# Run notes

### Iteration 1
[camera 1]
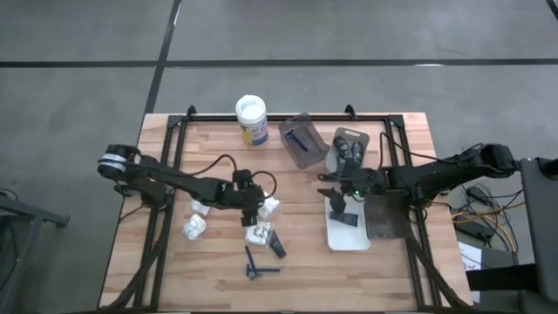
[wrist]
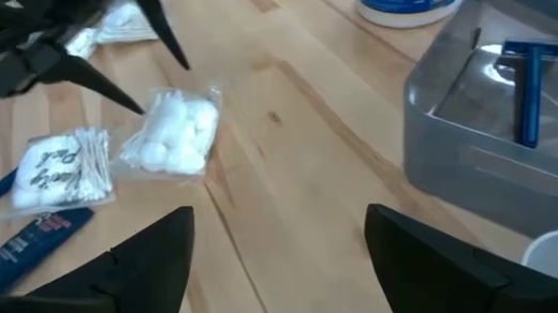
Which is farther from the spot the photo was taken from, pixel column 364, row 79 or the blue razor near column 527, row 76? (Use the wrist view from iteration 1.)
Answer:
I'd go with pixel column 364, row 79.

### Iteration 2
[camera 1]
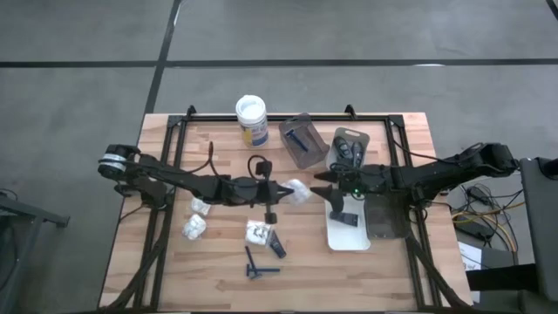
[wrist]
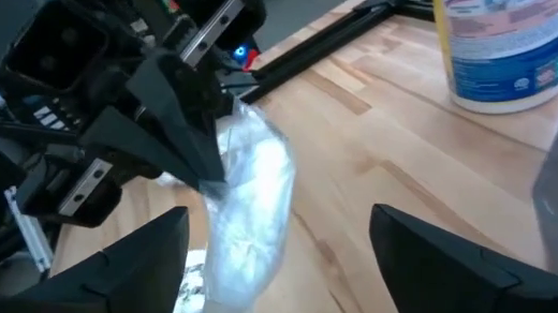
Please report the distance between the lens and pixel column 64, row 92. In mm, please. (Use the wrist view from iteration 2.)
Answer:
It's 180 millimeters away.
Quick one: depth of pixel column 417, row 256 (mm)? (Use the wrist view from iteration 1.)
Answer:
Estimated at 81 millimeters.
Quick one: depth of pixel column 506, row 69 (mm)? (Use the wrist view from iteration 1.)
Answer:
Maybe 315 millimeters.
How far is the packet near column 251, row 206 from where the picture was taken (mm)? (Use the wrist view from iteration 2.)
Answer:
Somewhere near 146 millimeters.
